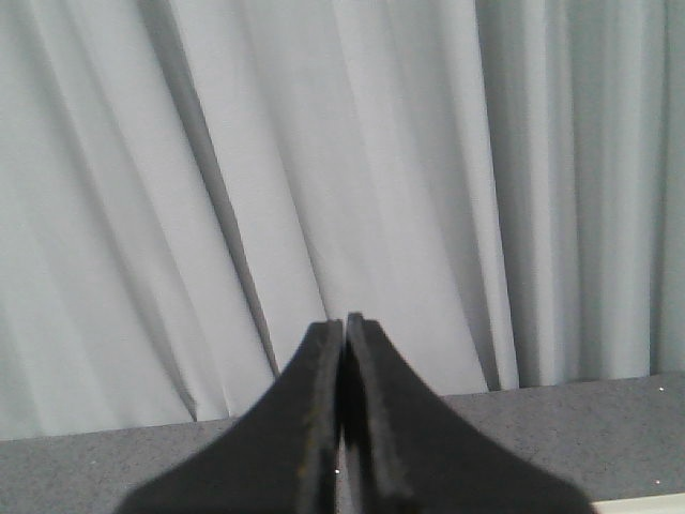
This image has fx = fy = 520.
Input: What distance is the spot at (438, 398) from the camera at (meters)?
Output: 0.083 m
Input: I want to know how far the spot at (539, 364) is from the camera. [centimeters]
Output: 73.3 cm
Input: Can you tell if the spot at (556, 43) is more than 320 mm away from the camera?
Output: Yes
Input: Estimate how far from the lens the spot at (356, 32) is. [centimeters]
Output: 57.1 cm
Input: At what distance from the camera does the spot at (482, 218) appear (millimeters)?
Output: 647 mm
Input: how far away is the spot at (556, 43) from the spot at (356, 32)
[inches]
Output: 8.7 in
